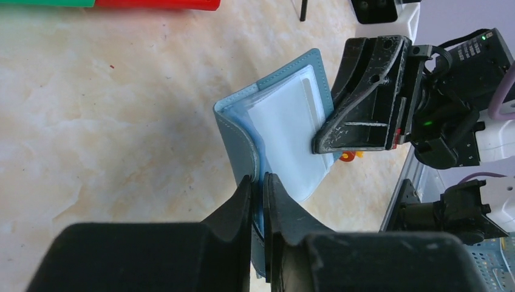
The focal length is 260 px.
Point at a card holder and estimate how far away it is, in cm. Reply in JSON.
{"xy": [272, 142], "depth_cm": 18.3}
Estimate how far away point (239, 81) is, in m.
0.309
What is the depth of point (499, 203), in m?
0.369
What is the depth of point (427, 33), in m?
0.591
